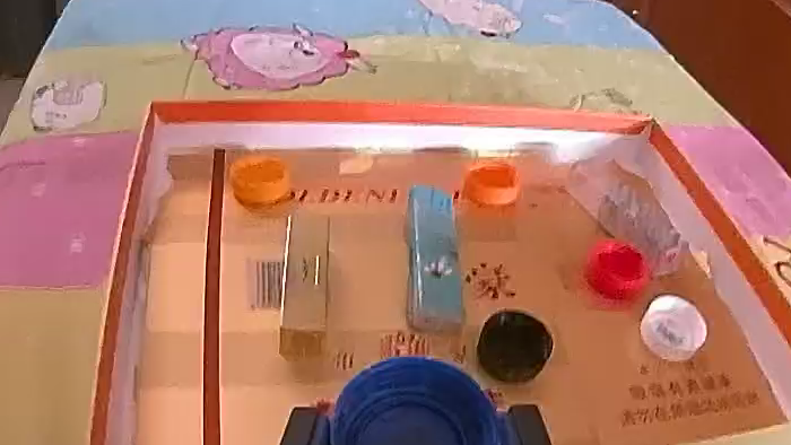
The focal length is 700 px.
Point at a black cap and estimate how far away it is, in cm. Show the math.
Position in the image: (516, 345)
Endpoints: (478, 336), (549, 360)
Size in the image = sqrt((549 - 478)^2 + (360 - 336)^2) = 75 px
True size ≈ 3.1 cm
Distance from the camera = focal length * true size / size in the image = 700 * 3.1 / 75 = 28.9 cm
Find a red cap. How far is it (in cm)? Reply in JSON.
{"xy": [615, 268], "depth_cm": 33.9}
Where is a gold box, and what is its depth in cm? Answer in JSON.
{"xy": [303, 282], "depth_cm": 27.5}
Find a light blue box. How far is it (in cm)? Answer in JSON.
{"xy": [432, 253], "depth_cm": 30.8}
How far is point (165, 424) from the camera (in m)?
0.239
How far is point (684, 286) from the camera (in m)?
0.341
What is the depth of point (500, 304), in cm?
30.8
